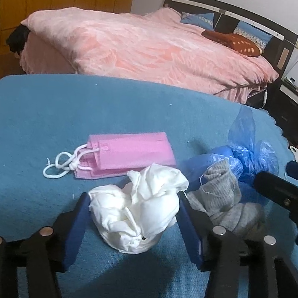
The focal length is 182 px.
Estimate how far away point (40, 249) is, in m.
0.060
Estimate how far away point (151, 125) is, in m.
0.224
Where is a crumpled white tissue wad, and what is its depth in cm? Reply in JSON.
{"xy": [139, 210], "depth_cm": 10.0}
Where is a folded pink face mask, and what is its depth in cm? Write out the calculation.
Pixel: (130, 154)
Opposite edges: (105, 134), (110, 176)
Size in the image = sqrt((110 - 105)^2 + (176 - 134)^2) = 42 px
Real size ≈ 3.8 cm
Distance = focal length * real size / size in the image = 182 * 3.8 / 42 = 16.5 cm
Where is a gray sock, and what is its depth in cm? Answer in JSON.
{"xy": [225, 192], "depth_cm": 11.8}
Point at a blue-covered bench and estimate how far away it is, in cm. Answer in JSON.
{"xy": [15, 139], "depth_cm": 17.1}
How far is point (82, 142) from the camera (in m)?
0.185
